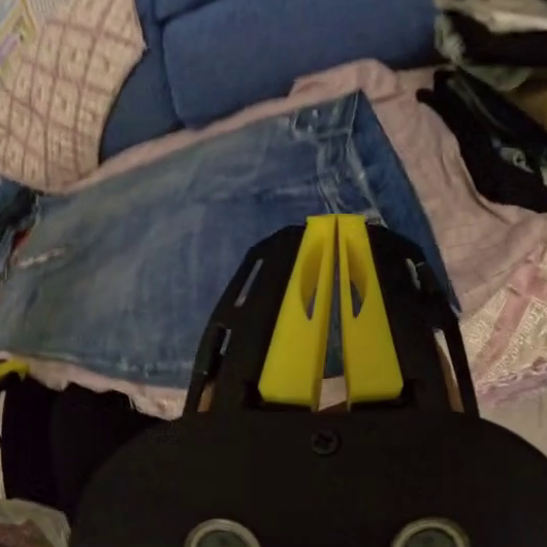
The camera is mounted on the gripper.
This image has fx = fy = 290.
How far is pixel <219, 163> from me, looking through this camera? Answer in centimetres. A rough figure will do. approximately 67 centimetres
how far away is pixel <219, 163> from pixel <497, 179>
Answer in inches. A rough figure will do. approximately 23 inches
